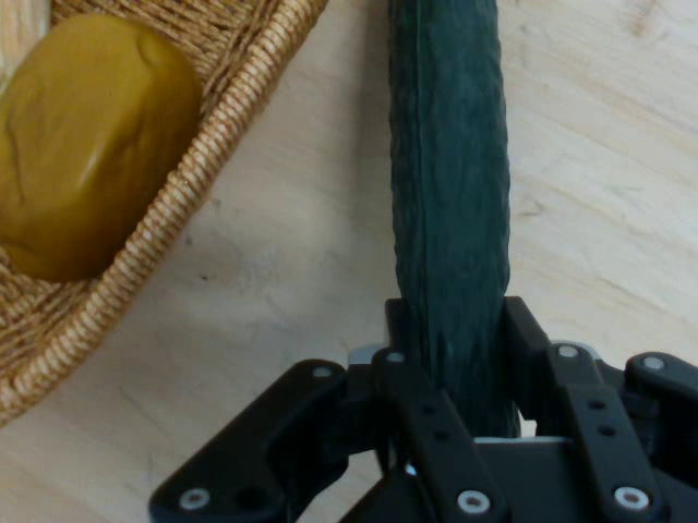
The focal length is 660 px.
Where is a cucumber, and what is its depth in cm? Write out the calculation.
Pixel: (449, 185)
Opposite edges: (393, 220), (510, 216)
Apparent size = √((510 - 393)² + (220 - 216)²) = 117 px
Physical size ≈ 3.3 cm
Distance from the camera = focal length · physical size / apparent size = 660 · 3.3 / 117 = 18.6 cm
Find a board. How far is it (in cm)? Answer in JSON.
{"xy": [284, 252], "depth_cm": 26.1}
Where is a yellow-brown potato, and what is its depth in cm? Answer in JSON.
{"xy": [92, 142], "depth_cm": 20.3}
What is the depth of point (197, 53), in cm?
27.0
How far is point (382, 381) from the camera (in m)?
0.14
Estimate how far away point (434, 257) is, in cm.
18.0
